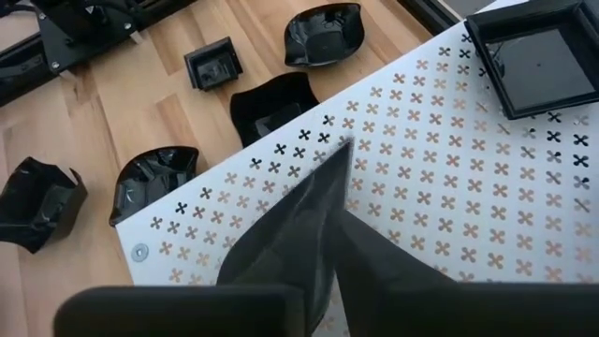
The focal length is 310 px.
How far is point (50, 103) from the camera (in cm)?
40.2
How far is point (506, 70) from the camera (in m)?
0.154
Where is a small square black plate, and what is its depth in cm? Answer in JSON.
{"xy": [212, 64], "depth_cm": 36.6}
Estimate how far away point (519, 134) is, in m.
0.154
